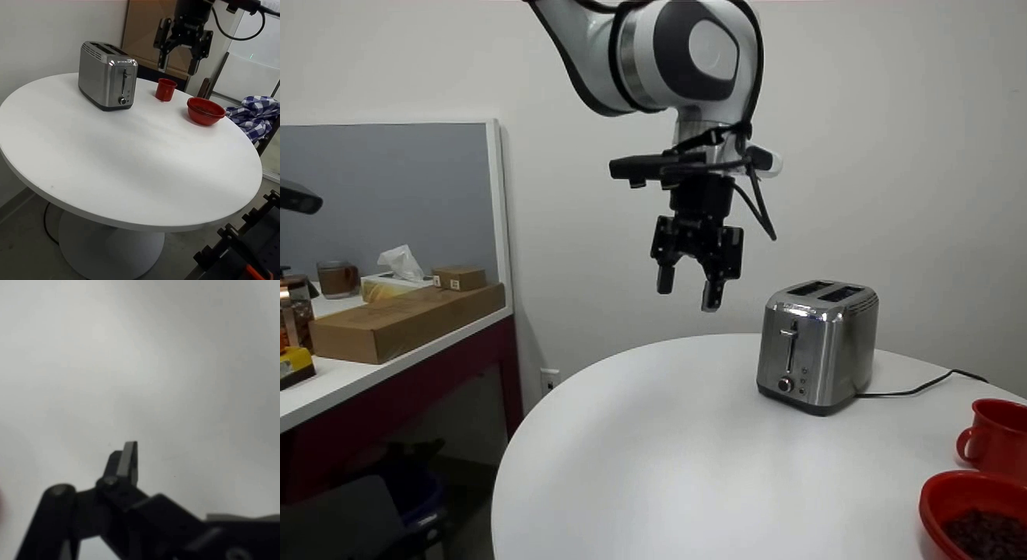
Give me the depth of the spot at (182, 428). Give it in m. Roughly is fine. 0.39m
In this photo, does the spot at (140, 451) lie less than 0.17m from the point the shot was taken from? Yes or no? no
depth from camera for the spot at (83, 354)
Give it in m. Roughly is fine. 0.38m
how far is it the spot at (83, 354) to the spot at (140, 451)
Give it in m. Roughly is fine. 0.15m
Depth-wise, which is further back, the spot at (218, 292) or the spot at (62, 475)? the spot at (62, 475)
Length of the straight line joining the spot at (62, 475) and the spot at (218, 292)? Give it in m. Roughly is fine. 0.32m
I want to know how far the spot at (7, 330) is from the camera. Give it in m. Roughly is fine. 0.38m
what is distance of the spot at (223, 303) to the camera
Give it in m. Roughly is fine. 0.35m
